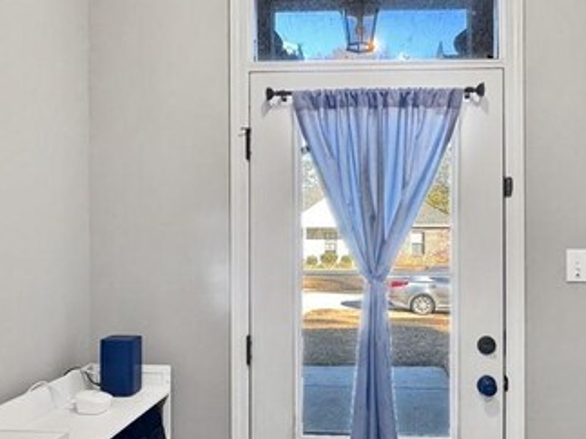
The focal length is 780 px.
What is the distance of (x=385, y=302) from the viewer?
2.78 m

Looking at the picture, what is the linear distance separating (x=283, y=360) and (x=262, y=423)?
247 millimetres

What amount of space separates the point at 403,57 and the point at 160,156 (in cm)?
94

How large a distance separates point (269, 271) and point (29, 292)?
911 mm

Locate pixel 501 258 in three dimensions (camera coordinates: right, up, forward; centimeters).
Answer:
(72, -14, 282)

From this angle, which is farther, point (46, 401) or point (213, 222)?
point (213, 222)

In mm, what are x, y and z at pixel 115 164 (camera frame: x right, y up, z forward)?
(-657, 205, 2845)

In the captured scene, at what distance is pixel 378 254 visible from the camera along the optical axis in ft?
9.12

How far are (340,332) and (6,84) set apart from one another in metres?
1.44

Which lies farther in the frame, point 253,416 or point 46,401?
point 253,416

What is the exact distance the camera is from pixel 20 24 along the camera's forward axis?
224 centimetres

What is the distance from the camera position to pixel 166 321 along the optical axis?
9.20 ft

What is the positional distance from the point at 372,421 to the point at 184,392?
0.68 m

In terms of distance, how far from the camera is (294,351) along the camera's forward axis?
2.82m

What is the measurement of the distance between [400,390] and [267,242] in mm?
710

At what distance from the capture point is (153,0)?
9.44ft

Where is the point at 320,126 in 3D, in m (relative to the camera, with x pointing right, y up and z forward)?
(0.09, 0.33, 2.82)

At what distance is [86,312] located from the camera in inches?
108

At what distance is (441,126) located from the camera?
9.22 ft

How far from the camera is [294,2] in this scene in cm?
296

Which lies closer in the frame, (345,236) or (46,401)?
(46,401)
